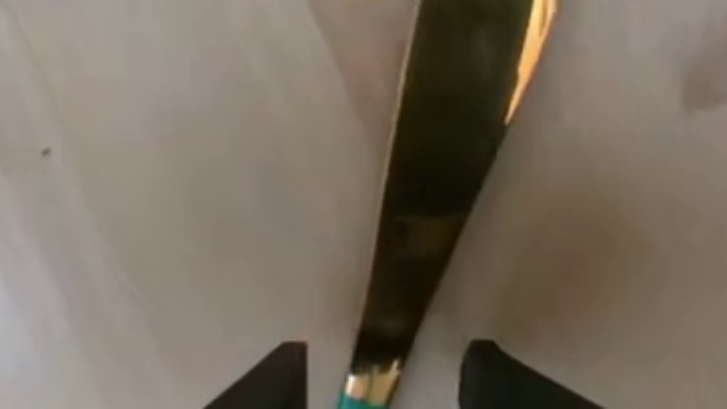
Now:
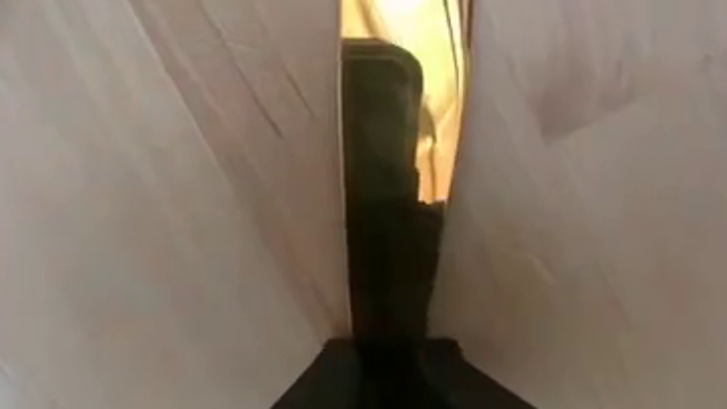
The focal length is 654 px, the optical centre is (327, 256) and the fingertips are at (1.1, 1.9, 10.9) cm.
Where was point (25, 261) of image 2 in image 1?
[144, 176]
